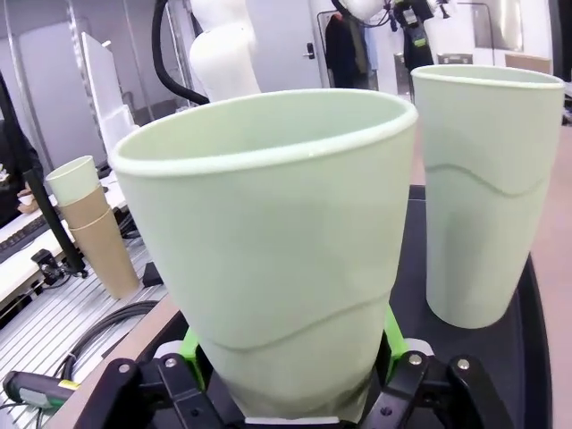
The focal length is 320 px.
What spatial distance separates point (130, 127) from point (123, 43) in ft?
8.07

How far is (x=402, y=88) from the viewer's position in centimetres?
338.4

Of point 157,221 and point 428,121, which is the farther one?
point 428,121

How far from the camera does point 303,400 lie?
0.10 meters

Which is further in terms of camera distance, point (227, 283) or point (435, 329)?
point (435, 329)

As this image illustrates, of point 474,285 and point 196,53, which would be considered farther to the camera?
point 196,53

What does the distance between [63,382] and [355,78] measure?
3.77 m

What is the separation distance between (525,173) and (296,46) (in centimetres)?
402.9

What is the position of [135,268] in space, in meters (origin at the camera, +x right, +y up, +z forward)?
(-0.315, -0.092, 0.602)

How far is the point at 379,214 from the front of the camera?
6.6 centimetres

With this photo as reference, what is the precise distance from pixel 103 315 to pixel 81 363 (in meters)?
0.10

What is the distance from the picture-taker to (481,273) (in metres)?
0.16

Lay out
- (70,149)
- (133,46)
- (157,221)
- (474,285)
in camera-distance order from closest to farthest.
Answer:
(157,221) → (474,285) → (70,149) → (133,46)

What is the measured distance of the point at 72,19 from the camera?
201.6cm

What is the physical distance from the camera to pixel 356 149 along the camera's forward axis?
0.06 m

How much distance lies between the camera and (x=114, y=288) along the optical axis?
0.51 metres

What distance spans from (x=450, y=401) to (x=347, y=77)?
150.14 inches

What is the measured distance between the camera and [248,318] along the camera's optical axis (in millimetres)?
74

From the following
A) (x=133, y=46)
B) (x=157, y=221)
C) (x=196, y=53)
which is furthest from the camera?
(x=133, y=46)

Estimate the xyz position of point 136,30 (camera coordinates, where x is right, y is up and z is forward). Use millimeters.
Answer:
(-1557, 1933, 2605)

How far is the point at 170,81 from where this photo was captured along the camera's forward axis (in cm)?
61.9

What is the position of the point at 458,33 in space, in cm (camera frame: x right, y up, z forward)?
(184.2, 208.2, 280.5)

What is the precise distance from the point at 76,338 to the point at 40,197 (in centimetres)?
23.6
